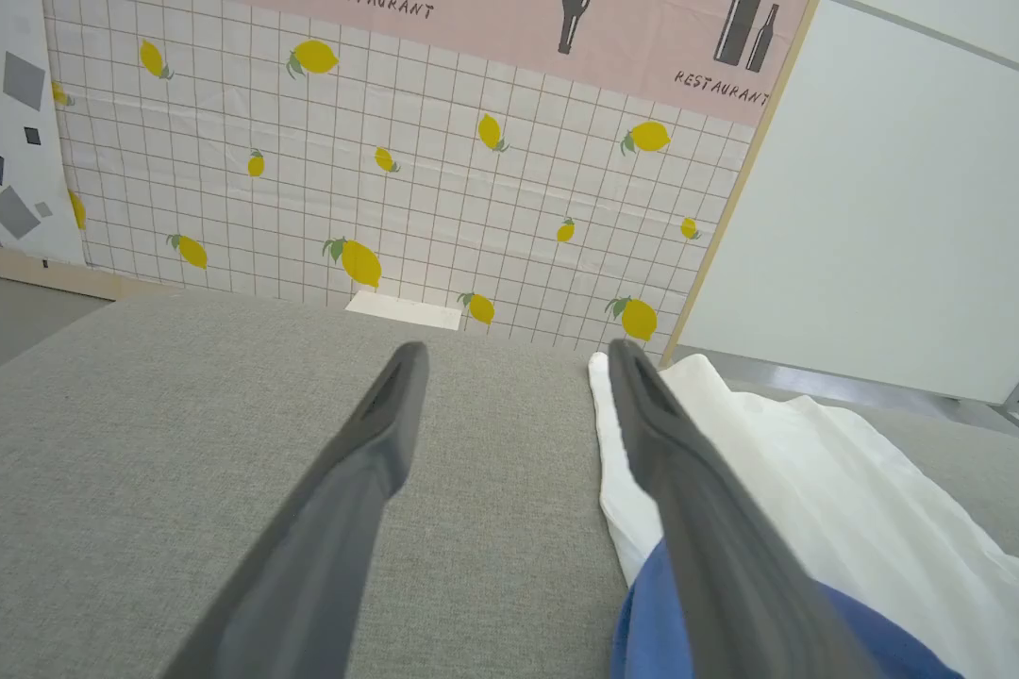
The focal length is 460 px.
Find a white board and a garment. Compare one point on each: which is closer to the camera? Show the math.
White board: at (905, 267), depth ≈ 110.0 cm
Garment: at (649, 654), depth ≈ 17.2 cm
Comparison: 17.2 < 110.0
Closer to the camera: garment
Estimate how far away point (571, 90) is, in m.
0.787
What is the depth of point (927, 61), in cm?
89.7
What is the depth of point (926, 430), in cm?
47.8
